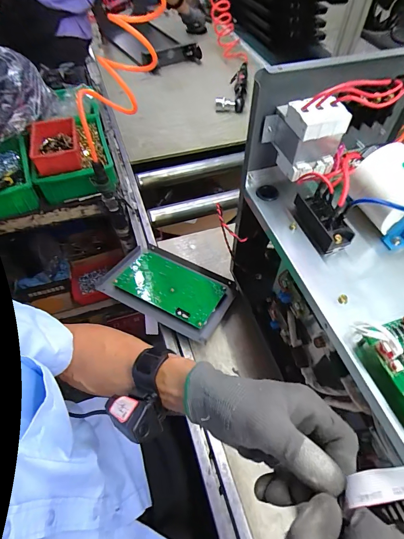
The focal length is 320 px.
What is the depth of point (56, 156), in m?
0.702
